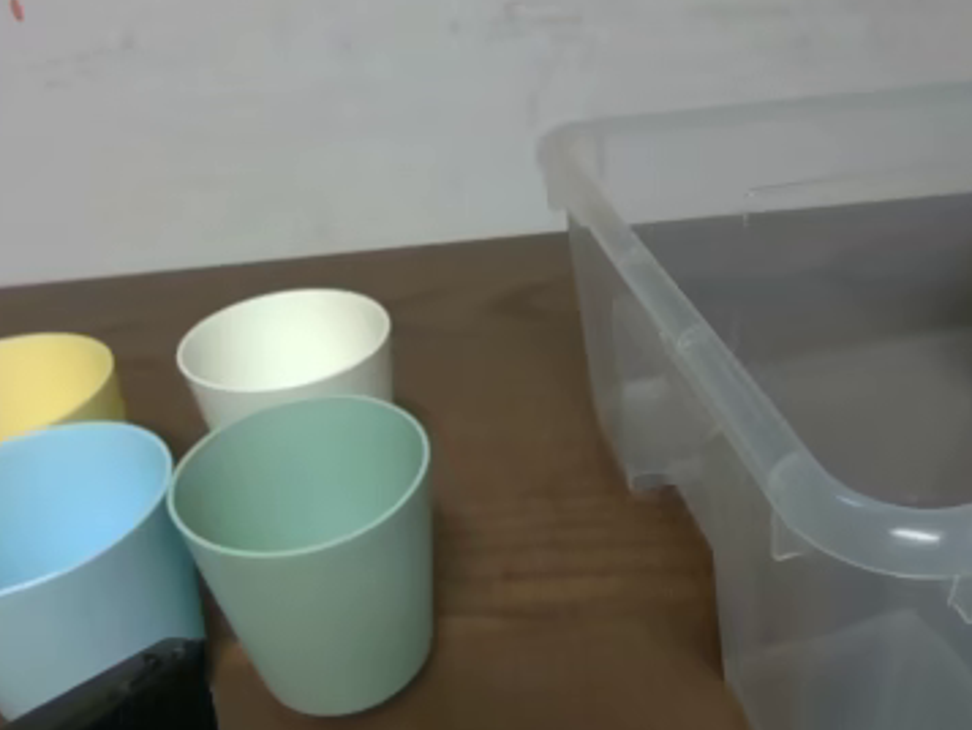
Does nudging the light blue cup at (34, 592) on its left side, as the camera sees it, move it closer or farther, relative to the pale green cup at (300, 499)?
A) closer
B) farther
A
Suppose a hand passes sideways just in front of the lens, blocking the yellow cup at (23, 382) earlier than the pale green cup at (300, 499). From which side, right or left, did it enter?
A) right
B) left
B
Looking from the bottom of the picture upward, is the pale green cup at (300, 499) seen later than the yellow cup at (23, 382)?
A) yes
B) no
B
